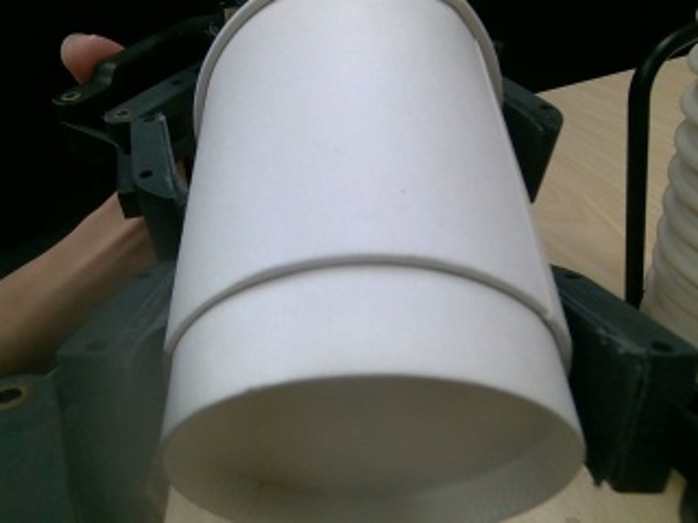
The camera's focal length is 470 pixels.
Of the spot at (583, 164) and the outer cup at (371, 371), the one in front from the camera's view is the outer cup at (371, 371).
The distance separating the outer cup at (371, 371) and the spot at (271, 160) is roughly 0.033 metres.
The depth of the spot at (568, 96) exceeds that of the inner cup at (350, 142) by 0.414 metres.
